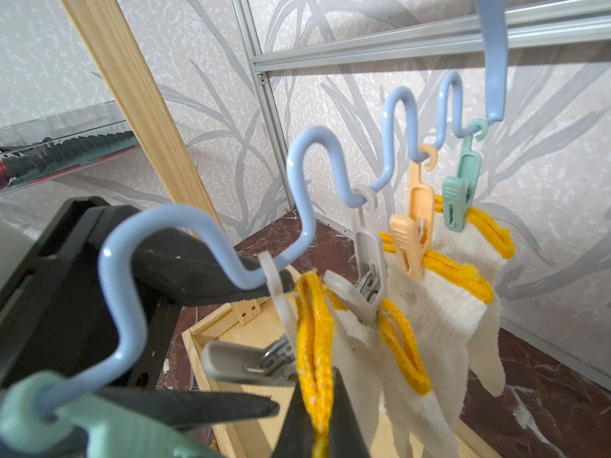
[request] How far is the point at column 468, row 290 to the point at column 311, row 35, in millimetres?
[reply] approx 523 mm
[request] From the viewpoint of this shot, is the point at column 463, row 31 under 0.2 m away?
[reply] nope
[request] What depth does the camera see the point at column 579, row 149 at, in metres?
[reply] I'd estimate 0.266 m.
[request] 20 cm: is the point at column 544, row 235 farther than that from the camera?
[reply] yep
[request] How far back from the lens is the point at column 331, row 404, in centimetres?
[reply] Close to 7.1 cm.
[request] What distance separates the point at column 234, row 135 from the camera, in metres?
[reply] Close to 0.714 m.
